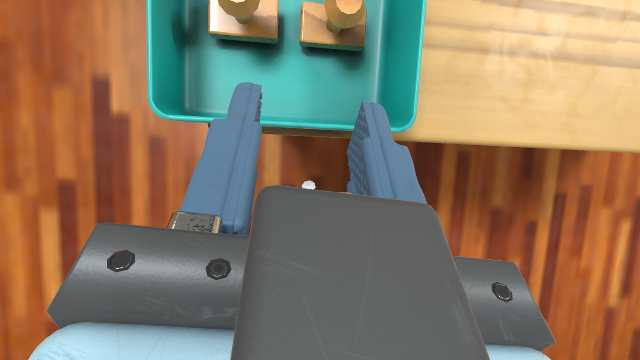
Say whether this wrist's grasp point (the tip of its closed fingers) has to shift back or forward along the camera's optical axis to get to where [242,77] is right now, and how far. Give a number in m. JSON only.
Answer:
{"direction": "forward", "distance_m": 0.108}

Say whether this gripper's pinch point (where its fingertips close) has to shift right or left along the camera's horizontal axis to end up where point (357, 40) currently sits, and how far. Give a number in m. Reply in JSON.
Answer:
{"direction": "right", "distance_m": 0.033}

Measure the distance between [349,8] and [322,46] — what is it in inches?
2.24

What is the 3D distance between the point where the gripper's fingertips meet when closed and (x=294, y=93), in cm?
12.3

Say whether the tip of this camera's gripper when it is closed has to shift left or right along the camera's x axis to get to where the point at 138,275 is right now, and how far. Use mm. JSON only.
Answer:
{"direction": "left", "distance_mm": 28}

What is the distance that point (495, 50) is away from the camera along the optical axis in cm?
29.2

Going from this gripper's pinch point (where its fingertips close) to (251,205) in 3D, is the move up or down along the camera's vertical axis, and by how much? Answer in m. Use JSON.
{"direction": "down", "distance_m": 0.036}

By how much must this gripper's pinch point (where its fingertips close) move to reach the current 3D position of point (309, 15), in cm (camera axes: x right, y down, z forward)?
(-0.2, -9.0, 9.0)

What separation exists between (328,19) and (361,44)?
3.2cm

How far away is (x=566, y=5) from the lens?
295 millimetres

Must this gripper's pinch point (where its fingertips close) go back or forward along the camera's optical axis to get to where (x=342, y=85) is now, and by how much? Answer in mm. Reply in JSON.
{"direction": "forward", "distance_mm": 119}

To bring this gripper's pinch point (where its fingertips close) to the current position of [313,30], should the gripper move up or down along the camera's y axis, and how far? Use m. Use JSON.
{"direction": "up", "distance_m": 0.080}

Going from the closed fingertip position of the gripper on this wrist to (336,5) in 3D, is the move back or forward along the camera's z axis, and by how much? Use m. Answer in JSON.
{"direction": "forward", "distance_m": 0.046}

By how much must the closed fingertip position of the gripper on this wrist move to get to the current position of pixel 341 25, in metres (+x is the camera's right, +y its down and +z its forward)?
(0.019, -0.068, 0.057)

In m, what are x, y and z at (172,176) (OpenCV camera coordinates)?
(-0.409, -0.010, 0.961)

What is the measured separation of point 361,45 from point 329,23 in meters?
0.031

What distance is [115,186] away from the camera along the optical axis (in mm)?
944

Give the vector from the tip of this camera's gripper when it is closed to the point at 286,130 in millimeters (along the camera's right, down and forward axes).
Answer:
(-21, -13, 121)

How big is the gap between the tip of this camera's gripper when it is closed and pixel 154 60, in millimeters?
105

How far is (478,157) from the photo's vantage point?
3.549 feet
